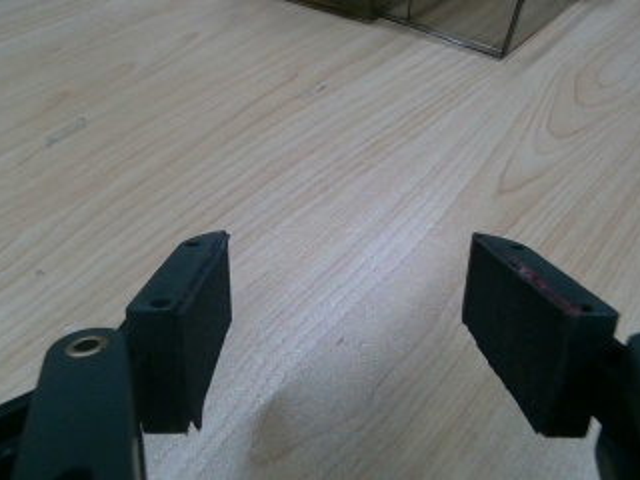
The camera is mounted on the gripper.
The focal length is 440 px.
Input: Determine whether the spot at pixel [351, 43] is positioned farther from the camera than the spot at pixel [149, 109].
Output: Yes
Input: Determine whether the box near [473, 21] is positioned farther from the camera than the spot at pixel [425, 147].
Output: Yes
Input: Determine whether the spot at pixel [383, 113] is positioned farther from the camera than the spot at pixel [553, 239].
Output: Yes
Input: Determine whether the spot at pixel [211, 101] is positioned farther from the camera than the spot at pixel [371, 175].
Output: Yes
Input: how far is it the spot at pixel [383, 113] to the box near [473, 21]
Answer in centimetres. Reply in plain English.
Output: Roughly 8.7 centimetres in a straight line.
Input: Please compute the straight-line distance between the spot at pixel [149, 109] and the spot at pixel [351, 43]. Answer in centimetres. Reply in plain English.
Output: Around 12.3 centimetres.
